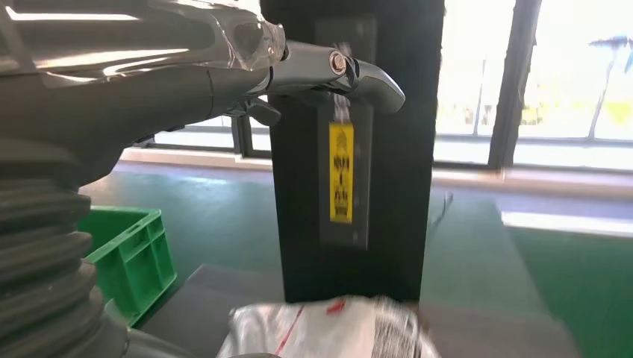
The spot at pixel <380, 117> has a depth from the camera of 281mm.
